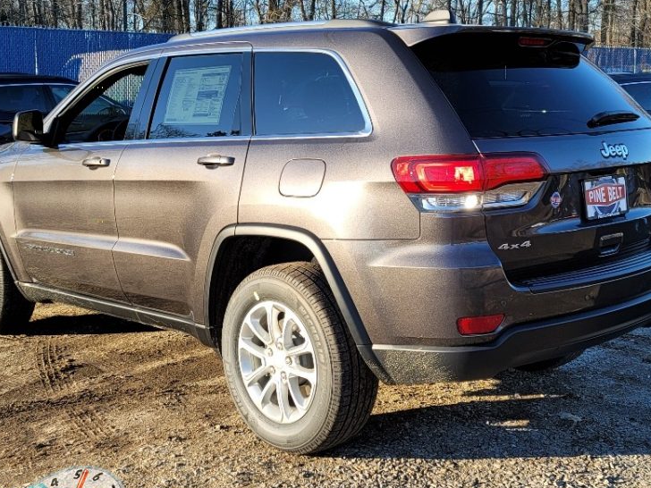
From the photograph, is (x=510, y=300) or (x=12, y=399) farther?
(x=12, y=399)

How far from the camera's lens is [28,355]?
5.03 metres

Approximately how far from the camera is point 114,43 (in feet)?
70.4

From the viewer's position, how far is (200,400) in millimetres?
4190

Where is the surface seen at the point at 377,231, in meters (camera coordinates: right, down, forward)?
(0.20, -0.05, 3.11)

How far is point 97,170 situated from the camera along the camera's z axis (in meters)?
4.39

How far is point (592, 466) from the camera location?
131 inches

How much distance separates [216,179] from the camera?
12.2 ft

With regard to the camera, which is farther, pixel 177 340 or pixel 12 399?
pixel 177 340

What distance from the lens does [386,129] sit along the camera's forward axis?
321cm

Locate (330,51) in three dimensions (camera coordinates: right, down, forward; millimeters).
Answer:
(22, -840, 3535)

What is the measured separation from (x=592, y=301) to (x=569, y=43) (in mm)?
1276

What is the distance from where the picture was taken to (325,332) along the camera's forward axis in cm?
325

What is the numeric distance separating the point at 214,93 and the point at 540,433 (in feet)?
7.33

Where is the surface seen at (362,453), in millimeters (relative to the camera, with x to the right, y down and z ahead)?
(161, 906, 3531)

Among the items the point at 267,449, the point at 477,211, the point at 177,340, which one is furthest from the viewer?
the point at 177,340

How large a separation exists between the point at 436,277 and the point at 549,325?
53cm

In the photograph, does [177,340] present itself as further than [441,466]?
Yes

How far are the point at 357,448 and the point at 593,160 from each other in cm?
159

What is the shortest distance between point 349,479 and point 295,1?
3914 cm

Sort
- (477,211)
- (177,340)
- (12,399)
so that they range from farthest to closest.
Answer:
(177,340) → (12,399) → (477,211)

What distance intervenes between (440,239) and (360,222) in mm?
324

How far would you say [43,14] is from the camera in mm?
41158
